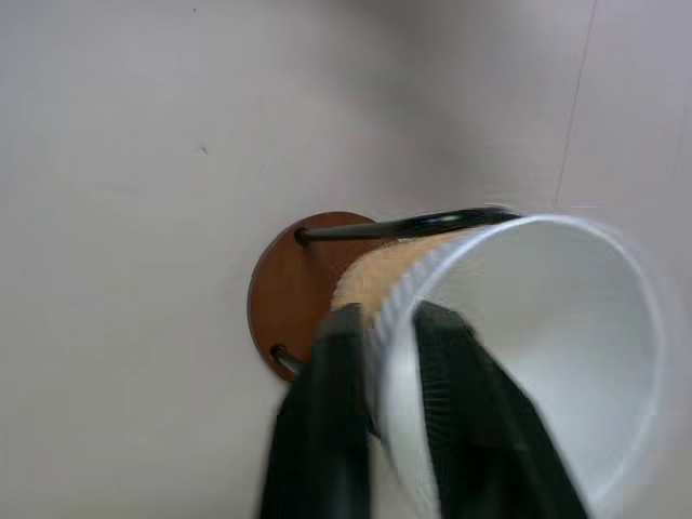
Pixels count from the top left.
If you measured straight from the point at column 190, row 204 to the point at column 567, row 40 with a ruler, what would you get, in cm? approx. 34.1 cm
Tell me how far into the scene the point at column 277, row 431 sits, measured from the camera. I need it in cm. approx. 6.6 cm
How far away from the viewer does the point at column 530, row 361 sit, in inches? approx. 5.0 in
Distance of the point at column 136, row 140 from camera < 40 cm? yes
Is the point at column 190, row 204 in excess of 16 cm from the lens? yes
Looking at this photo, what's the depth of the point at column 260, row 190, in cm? approx. 23.9 cm
